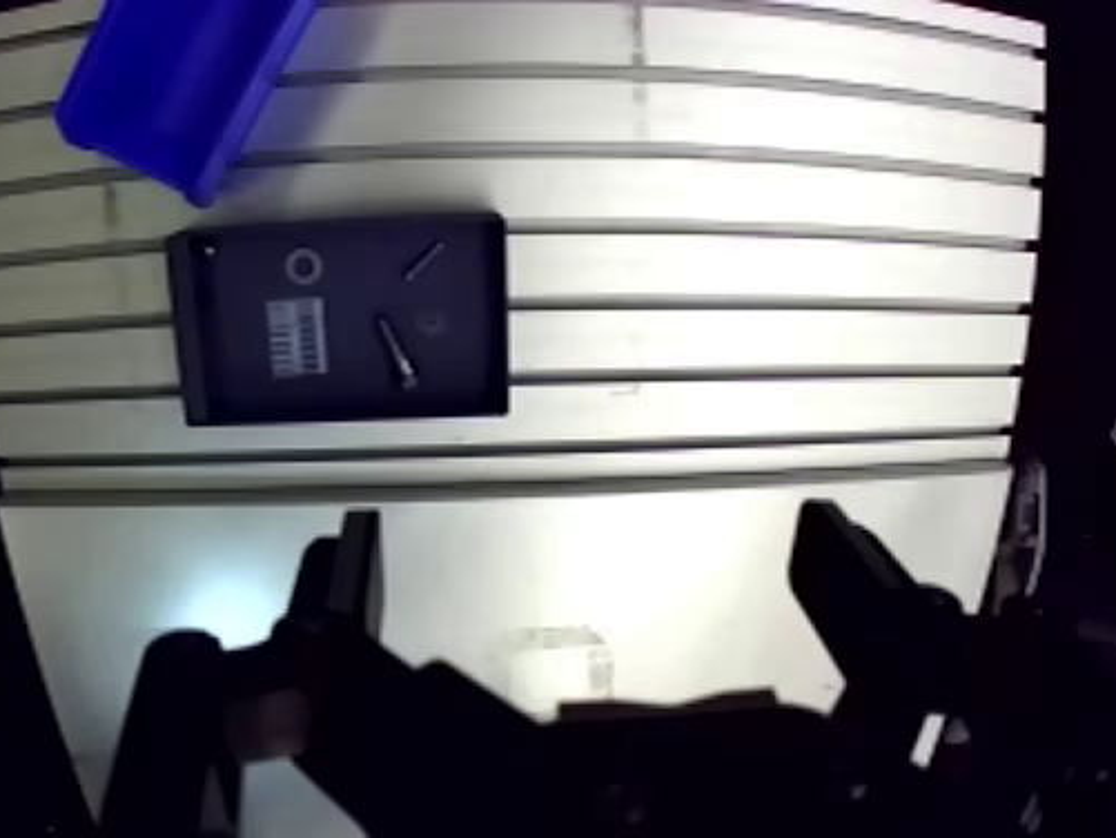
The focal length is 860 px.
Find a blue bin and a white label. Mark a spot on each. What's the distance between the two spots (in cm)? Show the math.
Blue bin: pixel (183, 56), depth ≈ 48.7 cm
White label: pixel (292, 315), depth ≈ 54.1 cm
Difference across the image ≈ 17.6 cm
Depth difference = 54.1 - 48.7 = 5.4 cm
Straight-line distance = √(difference across the image² + depth difference²) = √(17.6² + 5.4²) = 18.4 cm
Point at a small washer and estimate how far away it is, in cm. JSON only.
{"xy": [304, 259], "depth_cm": 52.8}
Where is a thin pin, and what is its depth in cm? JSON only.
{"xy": [437, 246], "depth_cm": 52.6}
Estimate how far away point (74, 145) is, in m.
0.464
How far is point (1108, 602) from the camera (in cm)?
174.2
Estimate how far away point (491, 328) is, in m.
0.543
